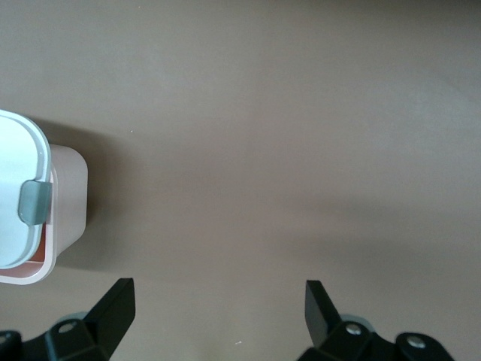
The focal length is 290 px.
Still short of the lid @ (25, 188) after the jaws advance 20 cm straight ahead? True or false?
True
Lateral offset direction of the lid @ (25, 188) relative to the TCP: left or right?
Left
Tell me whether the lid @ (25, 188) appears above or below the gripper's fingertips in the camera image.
Above
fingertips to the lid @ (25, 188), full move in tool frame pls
Left: 28.7 cm, up: 2.3 cm, forward: 24.2 cm
